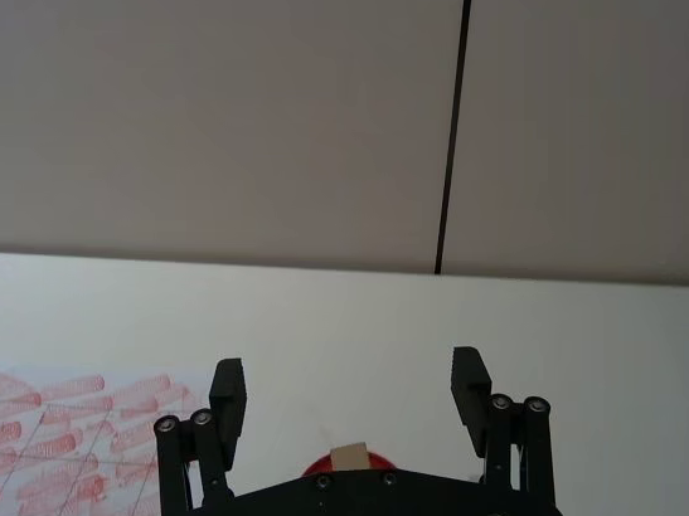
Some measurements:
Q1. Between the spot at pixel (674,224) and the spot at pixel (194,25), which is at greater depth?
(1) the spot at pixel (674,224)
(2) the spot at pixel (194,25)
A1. 1

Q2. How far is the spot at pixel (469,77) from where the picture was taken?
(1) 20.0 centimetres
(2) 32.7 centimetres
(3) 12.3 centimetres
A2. 2

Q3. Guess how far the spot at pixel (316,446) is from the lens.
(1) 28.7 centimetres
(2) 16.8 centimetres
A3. 1

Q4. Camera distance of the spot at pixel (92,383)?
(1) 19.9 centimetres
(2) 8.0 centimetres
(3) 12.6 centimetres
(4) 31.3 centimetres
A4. 4

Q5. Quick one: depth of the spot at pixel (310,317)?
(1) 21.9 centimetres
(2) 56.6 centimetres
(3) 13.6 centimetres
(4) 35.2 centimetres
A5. 4

